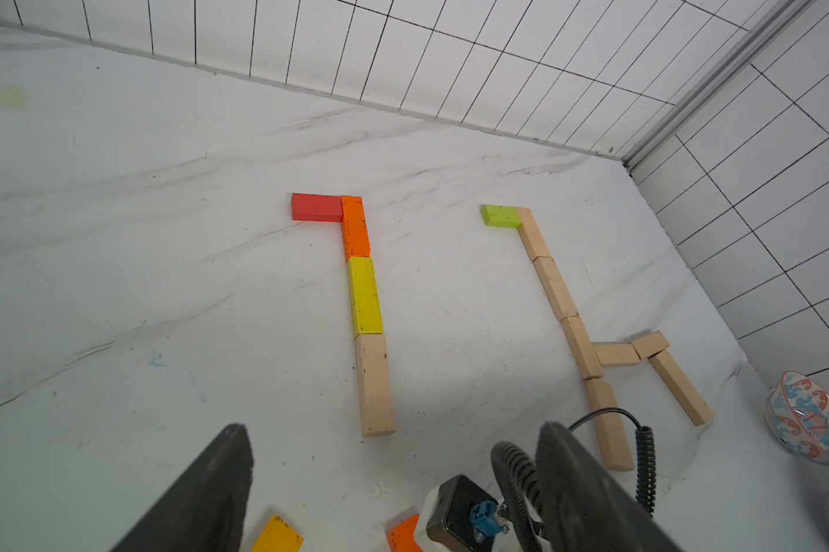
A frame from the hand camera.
Operator: Where does the orange block @ (398, 535) sit, left or right, with respect to the gripper?
Robot: right
Operator: Give me the range from the camera to the small yellow block @ (360, 264).
Robot: 45.2 cm
Operator: To center the gripper's aim on the orange block @ (398, 535), which vertical direction in the camera picture?
Robot: down
Operator: Tell me whether the jaws would still fall short of the red block @ (317, 208) once pushed 50 cm along their axis.
Robot: no
Operator: Compute the lateral displacement of the red block @ (317, 208) from the center of the fingertips.
Robot: left 8.2 cm
Operator: Along the gripper's axis, how far is the orange block @ (398, 535) ahead of the jaws?
Robot: 11.3 cm
Operator: How far laterally do the gripper fingers have to travel to be aligned with the small yellow block @ (360, 264)?
Robot: left 2.8 cm
